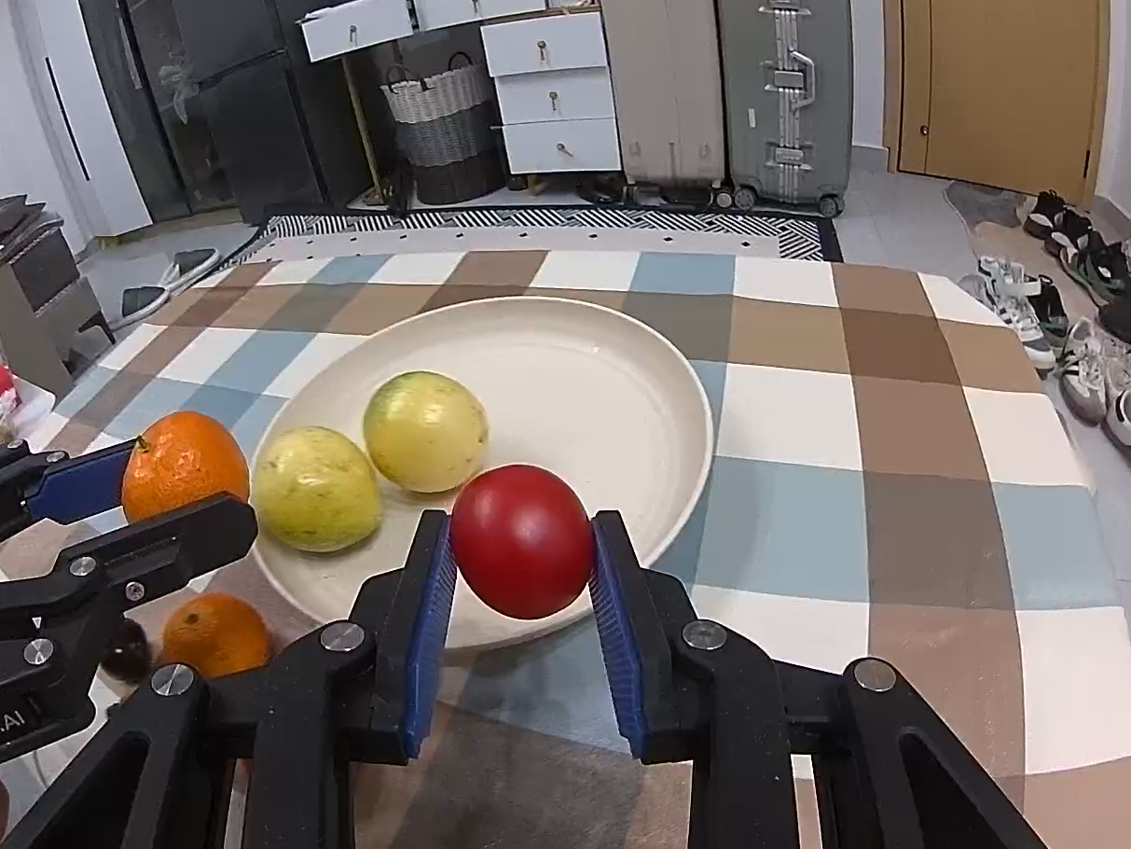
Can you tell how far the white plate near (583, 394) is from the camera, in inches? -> 10.5 in
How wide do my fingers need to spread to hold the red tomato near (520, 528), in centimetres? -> 2.8 cm
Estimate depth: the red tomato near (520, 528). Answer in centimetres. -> 10.6 cm
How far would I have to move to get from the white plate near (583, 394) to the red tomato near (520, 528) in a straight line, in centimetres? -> 16.5 cm
